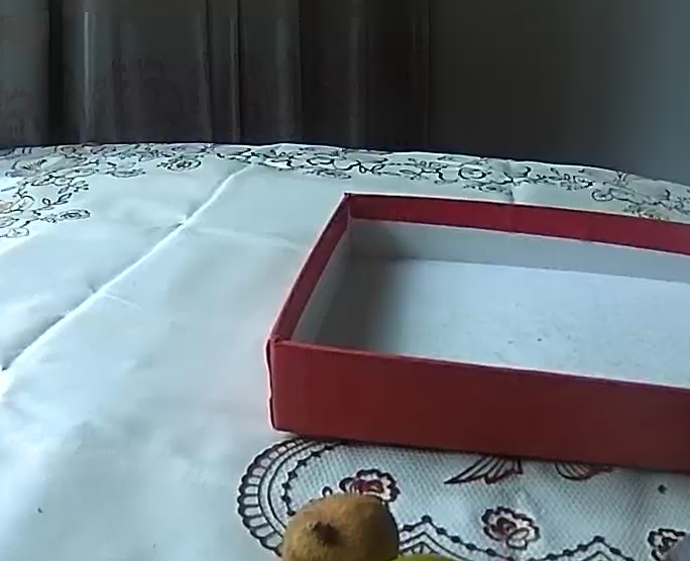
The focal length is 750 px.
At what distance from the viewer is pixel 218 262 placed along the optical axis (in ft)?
1.296

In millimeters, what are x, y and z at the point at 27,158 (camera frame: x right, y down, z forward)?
(-299, -125, 669)

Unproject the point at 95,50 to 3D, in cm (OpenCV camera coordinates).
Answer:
(-26.0, -25.2, 74.7)

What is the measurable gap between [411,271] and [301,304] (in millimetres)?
113

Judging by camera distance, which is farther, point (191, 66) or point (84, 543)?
point (191, 66)

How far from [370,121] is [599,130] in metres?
0.394

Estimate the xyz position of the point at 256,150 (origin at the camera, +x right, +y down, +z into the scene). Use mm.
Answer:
(-77, -115, 654)

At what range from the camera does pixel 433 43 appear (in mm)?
1323

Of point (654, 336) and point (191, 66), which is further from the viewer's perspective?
point (191, 66)

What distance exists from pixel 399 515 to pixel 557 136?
112.1 centimetres

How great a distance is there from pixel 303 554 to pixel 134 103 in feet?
2.466

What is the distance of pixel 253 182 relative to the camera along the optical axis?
0.536 metres

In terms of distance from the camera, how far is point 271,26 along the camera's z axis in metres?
0.986

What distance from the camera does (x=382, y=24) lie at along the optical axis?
128.5 cm

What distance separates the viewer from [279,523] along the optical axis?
0.210 m

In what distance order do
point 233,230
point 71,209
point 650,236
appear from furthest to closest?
point 71,209 > point 233,230 > point 650,236

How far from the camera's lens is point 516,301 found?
0.356m

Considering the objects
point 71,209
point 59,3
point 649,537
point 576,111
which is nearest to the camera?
point 649,537

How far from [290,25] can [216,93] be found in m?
0.154

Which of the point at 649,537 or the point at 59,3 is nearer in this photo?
the point at 649,537

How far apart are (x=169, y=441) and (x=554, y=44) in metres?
1.130

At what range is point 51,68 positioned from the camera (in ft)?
2.460

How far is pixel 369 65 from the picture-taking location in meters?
1.281
